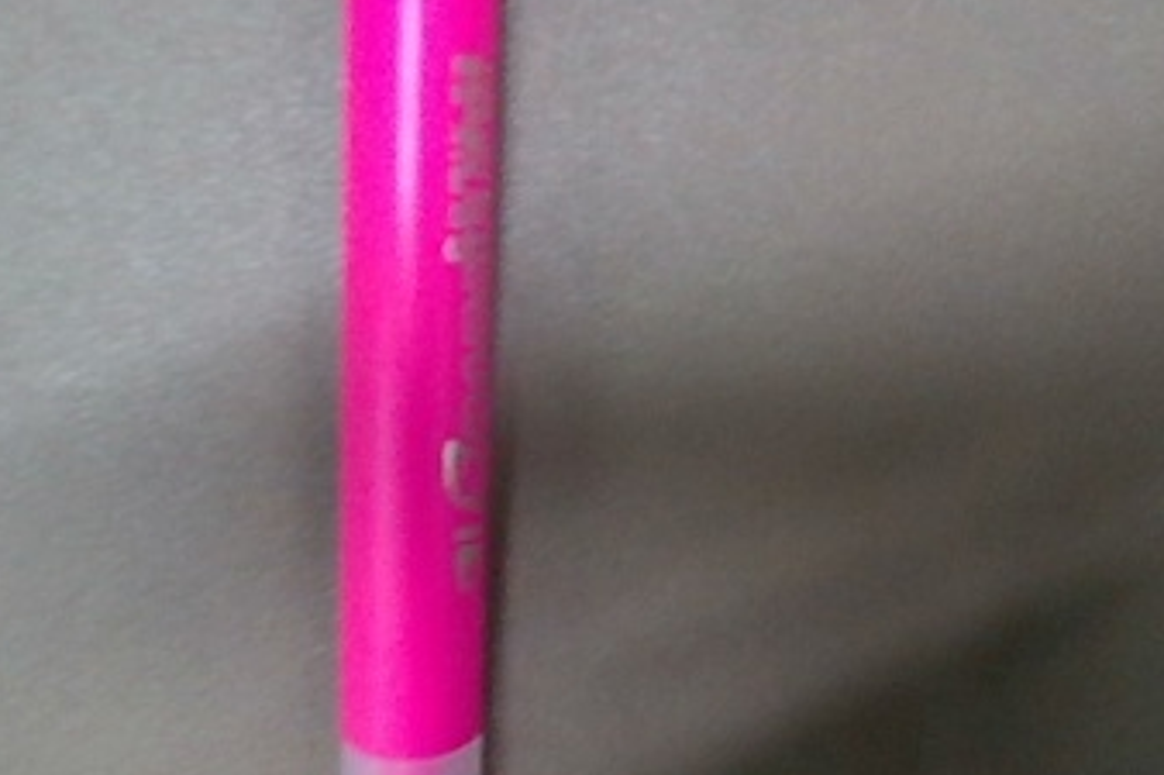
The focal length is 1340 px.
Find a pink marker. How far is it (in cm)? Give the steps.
Position in the image: (414, 435)
Edges: (342, 440), (490, 441)
Span in pixels = √((490 − 342)² + (441 − 440)²) = 148 px
Real span ≈ 1.5 cm
Distance from the camera = focal length × real span / span in pixels = 1340 × 1.5 / 148 = 13.6 cm
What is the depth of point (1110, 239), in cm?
15.1
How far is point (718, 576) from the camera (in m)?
0.151
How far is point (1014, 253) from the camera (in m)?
0.150
